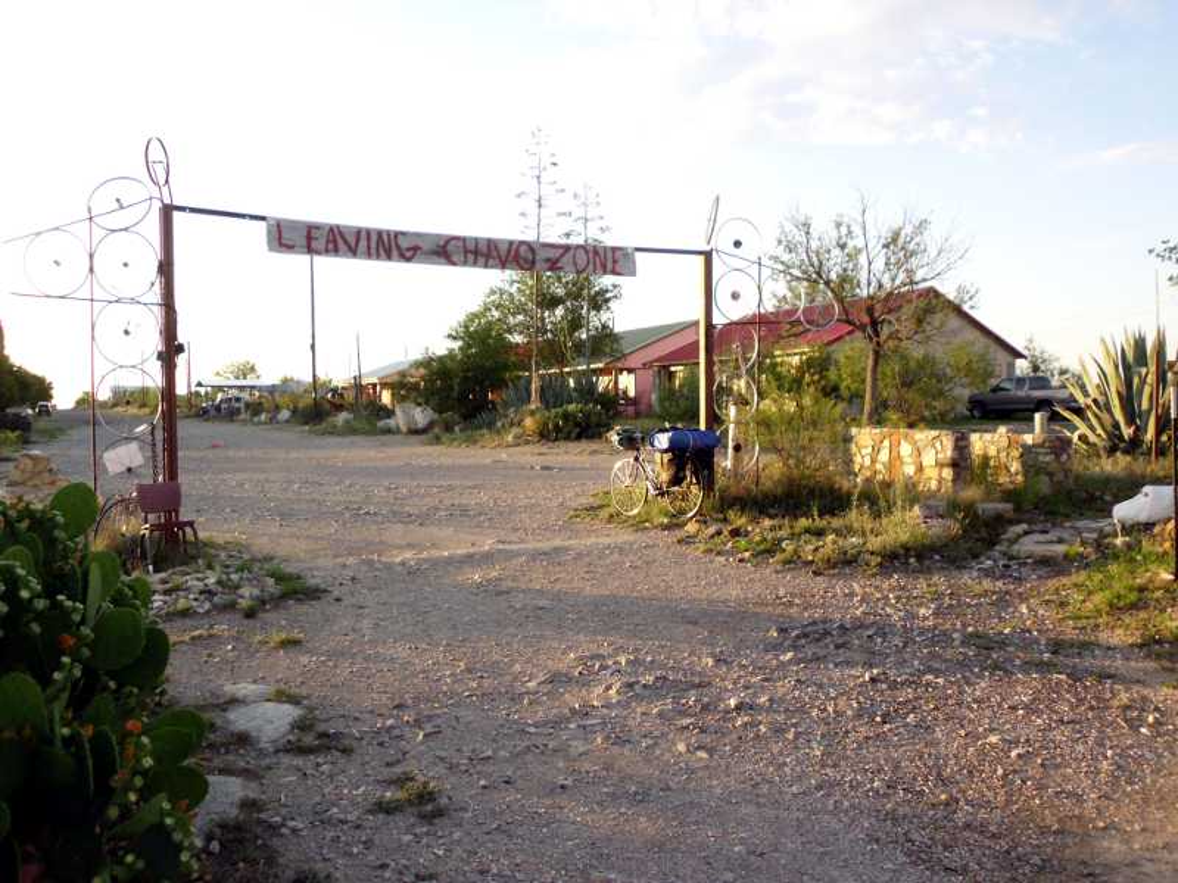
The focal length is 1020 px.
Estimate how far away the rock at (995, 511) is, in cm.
943.0
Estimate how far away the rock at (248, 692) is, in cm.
521.1
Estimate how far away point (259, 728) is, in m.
4.758
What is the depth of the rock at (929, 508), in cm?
912.5
